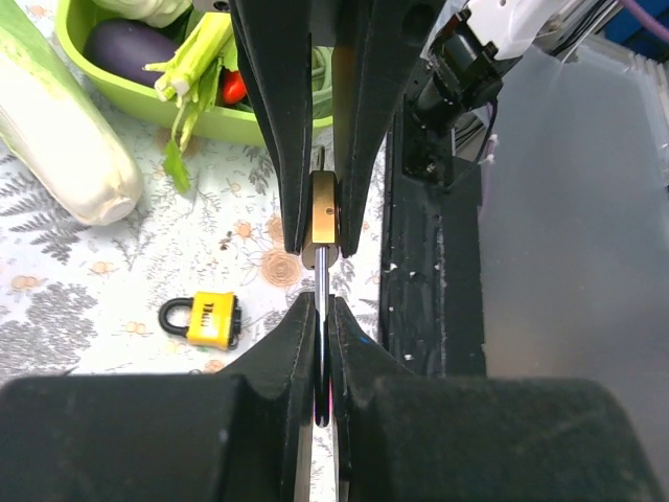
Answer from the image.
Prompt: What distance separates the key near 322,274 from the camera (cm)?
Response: Around 13 centimetres.

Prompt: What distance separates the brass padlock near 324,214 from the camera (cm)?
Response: Around 13 centimetres.

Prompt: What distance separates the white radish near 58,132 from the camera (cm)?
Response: Around 32 centimetres.

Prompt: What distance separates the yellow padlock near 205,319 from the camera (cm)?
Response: Around 35 centimetres.

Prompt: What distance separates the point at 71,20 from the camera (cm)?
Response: Around 35 centimetres.

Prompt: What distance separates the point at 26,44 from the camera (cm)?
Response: Around 33 centimetres.

